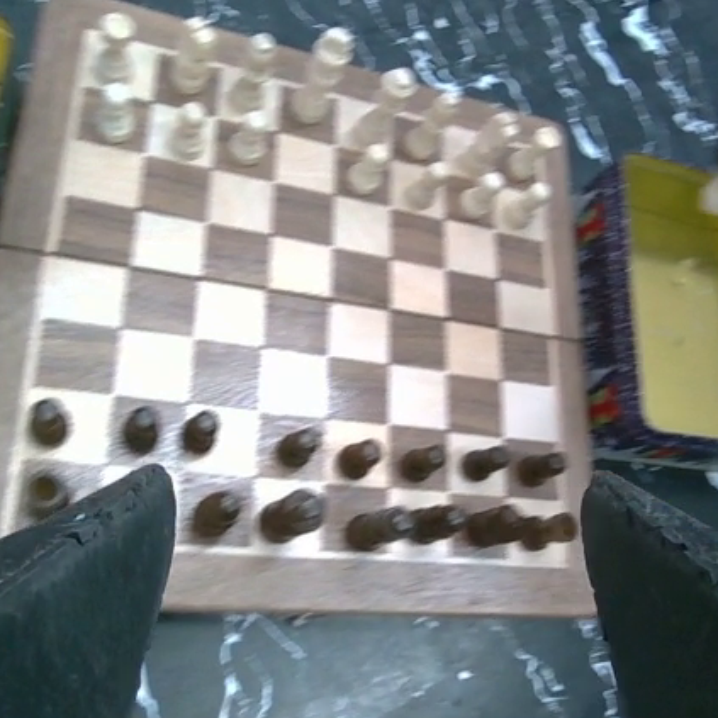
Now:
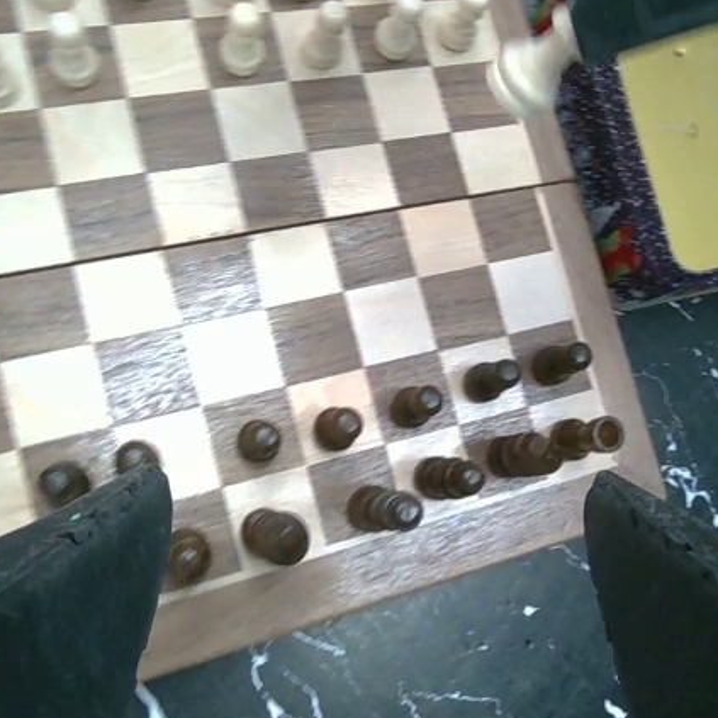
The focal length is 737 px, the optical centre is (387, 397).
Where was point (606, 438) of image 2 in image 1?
[565, 530]
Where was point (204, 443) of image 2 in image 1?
[253, 439]
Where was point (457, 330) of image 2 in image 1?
[466, 420]
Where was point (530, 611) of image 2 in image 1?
[464, 676]
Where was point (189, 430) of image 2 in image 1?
[244, 425]
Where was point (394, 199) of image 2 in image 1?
[444, 311]
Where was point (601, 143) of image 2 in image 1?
[606, 321]
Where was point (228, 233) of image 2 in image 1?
[317, 295]
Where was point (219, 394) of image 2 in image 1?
[273, 409]
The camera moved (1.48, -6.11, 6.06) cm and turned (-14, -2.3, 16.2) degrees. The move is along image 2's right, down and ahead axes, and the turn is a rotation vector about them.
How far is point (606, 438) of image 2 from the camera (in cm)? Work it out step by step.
In image 1: (565, 530)
Lens distortion: small
With the camera's turn undone = (565, 530) rotated by (14, 2.3, -16.2) degrees = (600, 292)
Shift in y = 292 - 438 = -146 px
Pixels from centre = 292 - 397 = -105 px
Depth = (focal length × move down - pixels from centre × move ahead) / shift = (737 × (-6.11) - (-105) × 6.06) / (-146) = (-4503.07 - (-636.3)) / (-146) = -3866.77 / (-146) = 26.5 cm
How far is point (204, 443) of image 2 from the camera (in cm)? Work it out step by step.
In image 1: (253, 439)
Lens distortion: small
With the camera's turn undone = (253, 439) rotated by (14, 2.3, -16.2) degrees = (274, 292)
Shift in y = 292 - 443 = -151 px
Pixels from centre = 292 - 397 = -105 px
Depth = (focal length × move down - pixels from centre × move ahead) / shift = (737 × (-6.11) - (-105) × 6.06) / (-151) = (-4503.07 - (-636.3)) / (-151) = -3866.77 / (-151) = 25.6 cm
